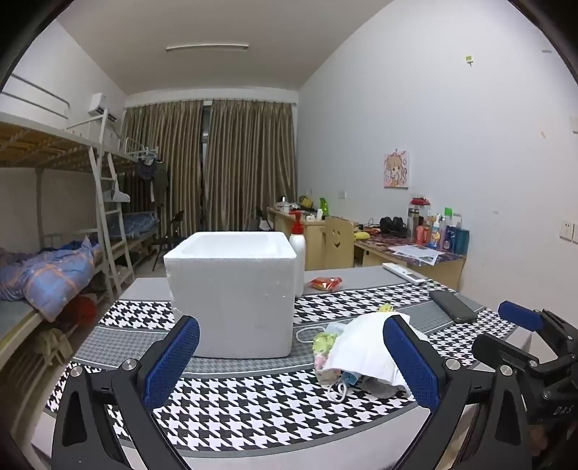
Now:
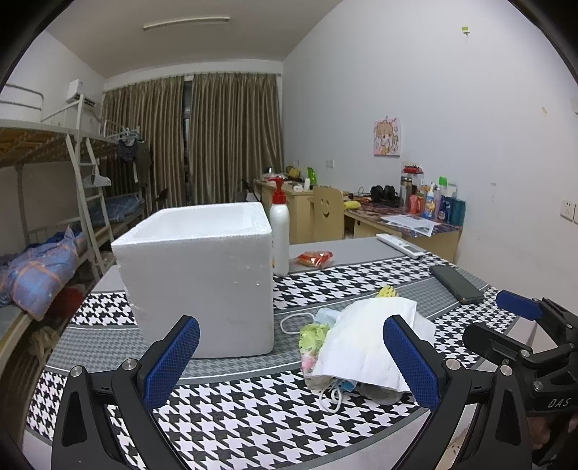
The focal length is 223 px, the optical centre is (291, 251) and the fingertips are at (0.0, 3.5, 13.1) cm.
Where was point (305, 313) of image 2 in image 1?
[317, 327]
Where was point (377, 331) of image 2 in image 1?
[376, 336]
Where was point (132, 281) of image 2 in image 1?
[177, 288]
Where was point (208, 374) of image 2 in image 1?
[235, 370]
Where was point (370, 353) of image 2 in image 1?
[370, 353]
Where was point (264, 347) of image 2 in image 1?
[283, 351]
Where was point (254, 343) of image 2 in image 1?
[274, 347]
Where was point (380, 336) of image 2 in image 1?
[380, 338]
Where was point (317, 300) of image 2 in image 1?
[327, 317]
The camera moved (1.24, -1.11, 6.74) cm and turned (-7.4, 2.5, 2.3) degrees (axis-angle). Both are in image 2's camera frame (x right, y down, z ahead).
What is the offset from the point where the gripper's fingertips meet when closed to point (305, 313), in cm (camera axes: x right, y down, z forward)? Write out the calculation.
Same point in image 1: (317, 327)
Lens distortion: too large to triangulate
Estimated depth ≈ 34.1 cm
Right of the camera ≈ 2.3 cm
Down from the camera ≈ 9.8 cm
From the fingertips = (right, down, depth) - fingertips = (2.3, 9.8, 34.1) - (0.0, 3.5, 13.1) = (2.3, 6.3, 21.0) cm
Is that point where the fingertips would close? no
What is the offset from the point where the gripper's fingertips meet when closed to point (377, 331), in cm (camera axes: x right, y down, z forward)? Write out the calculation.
Same point in image 1: (376, 336)
Lens distortion: too large to triangulate
Estimated depth ≈ 21.4 cm
Right of the camera ≈ 9.2 cm
Down from the camera ≈ 8.5 cm
From the fingertips = (right, down, depth) - fingertips = (9.2, 8.5, 21.4) - (0.0, 3.5, 13.1) = (9.2, 5.0, 8.3) cm
Is that point where the fingertips would close? no
